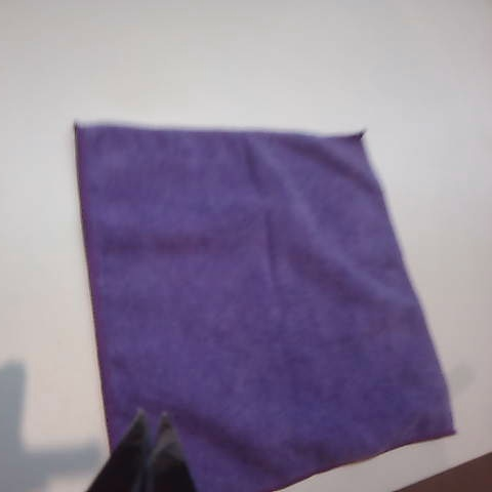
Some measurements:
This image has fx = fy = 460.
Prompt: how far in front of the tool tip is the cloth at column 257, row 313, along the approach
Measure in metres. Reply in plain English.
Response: Counting only the direction the gripper points, the cloth at column 257, row 313 is ahead of the jaw tips by 0.23 metres.

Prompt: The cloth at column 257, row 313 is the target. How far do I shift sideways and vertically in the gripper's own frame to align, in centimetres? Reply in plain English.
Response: The sideways and vertical offset from the gripper's axis to the cloth at column 257, row 313 is 5 centimetres to the right and 14 centimetres down.

